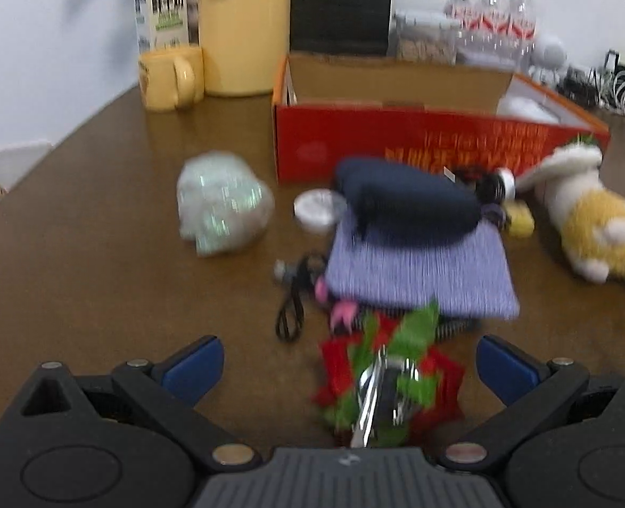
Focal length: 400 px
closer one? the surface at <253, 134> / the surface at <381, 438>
Closer: the surface at <381, 438>
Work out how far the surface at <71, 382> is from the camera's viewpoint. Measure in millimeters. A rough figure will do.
It's roughly 79 mm from the lens.
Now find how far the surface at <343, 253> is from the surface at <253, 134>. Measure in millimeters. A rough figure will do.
approx 265 mm
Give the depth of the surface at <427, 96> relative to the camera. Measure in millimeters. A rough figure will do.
Depth: 497 mm.
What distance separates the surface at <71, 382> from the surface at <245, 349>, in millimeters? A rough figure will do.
About 127 mm, straight-line.
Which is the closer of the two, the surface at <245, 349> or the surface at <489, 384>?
The surface at <489, 384>.
